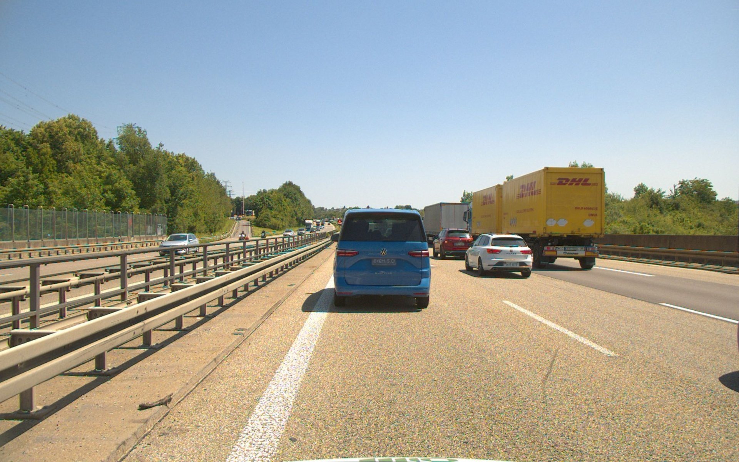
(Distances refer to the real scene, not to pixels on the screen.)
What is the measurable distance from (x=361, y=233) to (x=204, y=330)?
3880 mm

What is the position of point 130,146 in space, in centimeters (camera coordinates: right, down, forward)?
(-3058, -956, 7762)

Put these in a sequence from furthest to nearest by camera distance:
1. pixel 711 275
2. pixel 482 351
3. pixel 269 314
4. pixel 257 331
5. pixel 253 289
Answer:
pixel 711 275, pixel 253 289, pixel 269 314, pixel 257 331, pixel 482 351

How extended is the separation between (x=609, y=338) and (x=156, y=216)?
72655mm

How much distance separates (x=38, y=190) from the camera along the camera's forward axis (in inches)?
2454

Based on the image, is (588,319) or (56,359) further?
(588,319)

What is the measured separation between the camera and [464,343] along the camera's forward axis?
8.28 m

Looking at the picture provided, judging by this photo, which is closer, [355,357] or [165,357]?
[165,357]

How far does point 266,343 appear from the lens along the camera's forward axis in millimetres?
8126

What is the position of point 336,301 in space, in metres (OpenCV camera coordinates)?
(-0.82, 1.47, 12.90)

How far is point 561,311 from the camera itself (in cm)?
1185

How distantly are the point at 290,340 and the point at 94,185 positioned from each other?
6370 centimetres

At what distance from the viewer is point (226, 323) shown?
9.35 meters

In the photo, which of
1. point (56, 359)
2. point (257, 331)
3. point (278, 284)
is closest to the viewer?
point (56, 359)

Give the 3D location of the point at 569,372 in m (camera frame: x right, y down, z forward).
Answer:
(2.07, 1.48, 6.66)

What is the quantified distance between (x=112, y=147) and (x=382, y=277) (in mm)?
77149

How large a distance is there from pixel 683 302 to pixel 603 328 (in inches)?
203

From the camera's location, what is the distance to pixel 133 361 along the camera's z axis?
21.2 ft

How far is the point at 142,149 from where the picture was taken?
78843 mm

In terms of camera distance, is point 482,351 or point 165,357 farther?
point 482,351

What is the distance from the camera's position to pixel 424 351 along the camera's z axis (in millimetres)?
7770

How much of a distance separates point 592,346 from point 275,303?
19.6 feet

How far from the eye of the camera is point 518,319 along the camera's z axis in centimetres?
1067
